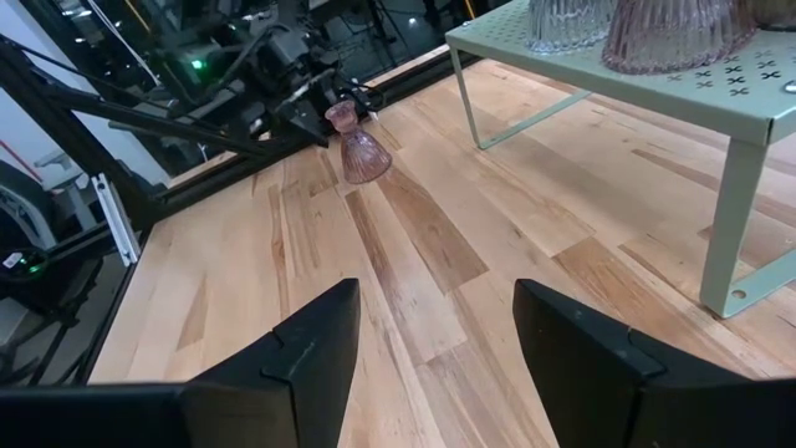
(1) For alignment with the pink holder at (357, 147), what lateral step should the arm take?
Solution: Left: 72 millimeters
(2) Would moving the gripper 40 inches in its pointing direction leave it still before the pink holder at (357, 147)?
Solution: No
